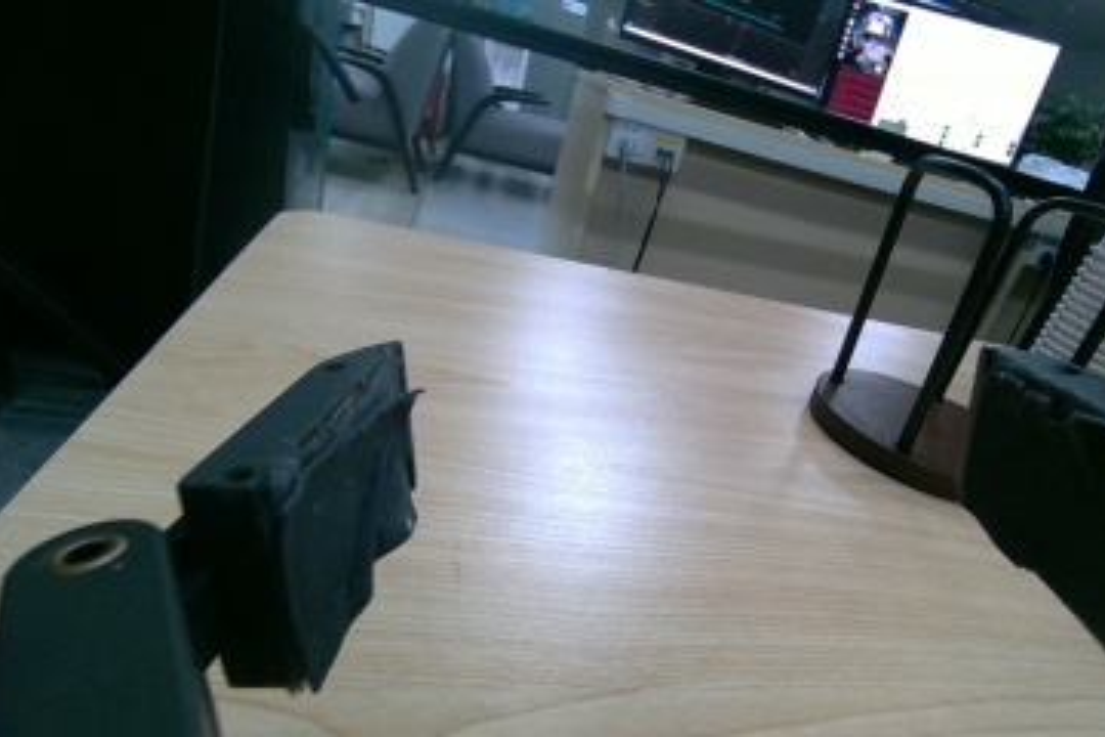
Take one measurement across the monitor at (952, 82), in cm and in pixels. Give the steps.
Actual size ≈ 59.4 cm
Opposite edges: (838, 50), (1036, 107)
Size in the image = √((1036 − 838)² + (107 − 50)²) = 206 px
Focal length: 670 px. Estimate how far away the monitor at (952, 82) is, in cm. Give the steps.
Depth = focal length × actual size / size in the image = 670 × 59.4 / 206 = 193.2 cm
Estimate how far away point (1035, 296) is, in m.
1.747
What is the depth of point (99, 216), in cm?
101.9
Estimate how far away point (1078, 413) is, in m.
0.078
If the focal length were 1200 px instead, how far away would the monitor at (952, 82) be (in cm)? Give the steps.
Depth = focal length × actual size / size in the image = 1200 × 59.4 / 206 = 346.0 cm
